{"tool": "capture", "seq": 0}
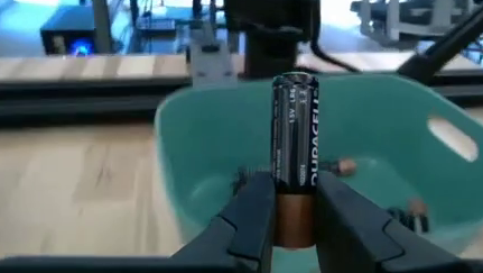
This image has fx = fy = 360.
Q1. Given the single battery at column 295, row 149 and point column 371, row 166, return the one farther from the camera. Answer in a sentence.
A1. Of the single battery at column 295, row 149 and point column 371, row 166, the camera is farther from point column 371, row 166.

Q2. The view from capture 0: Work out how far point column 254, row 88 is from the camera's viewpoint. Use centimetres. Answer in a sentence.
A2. Point column 254, row 88 is at a depth of 27.2 centimeters.

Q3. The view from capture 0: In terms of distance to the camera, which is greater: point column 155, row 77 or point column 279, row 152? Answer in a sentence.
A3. From the camera's viewpoint, the farther of point column 155, row 77 and point column 279, row 152 is point column 155, row 77.

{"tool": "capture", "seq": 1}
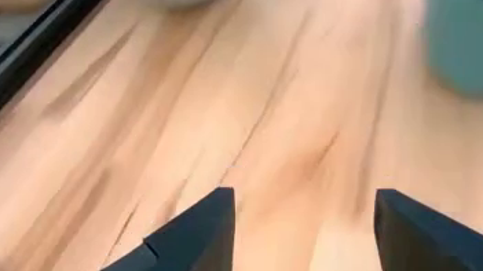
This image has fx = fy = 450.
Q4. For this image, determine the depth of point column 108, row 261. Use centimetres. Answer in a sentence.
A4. From the lens, point column 108, row 261 is about 23.1 centimeters away.

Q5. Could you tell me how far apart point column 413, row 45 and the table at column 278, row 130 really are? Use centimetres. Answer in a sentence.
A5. The real-world distance between point column 413, row 45 and the table at column 278, row 130 is approximately 12.5 centimeters.

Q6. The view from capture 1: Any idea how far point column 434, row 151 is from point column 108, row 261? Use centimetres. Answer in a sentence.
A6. The real-world distance between point column 434, row 151 and point column 108, row 261 is approximately 19.0 centimeters.

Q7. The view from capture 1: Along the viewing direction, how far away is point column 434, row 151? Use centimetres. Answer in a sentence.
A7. Point column 434, row 151 has a depth from the camera of 25.5 centimeters.

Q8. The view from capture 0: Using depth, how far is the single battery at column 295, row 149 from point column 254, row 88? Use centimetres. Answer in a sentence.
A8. The single battery at column 295, row 149 and point column 254, row 88 sit about 17.8 centimeters from each other.

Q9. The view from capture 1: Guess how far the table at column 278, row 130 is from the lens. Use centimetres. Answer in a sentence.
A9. In camera coordinates, the table at column 278, row 130 has a depth of 27.7 centimeters.

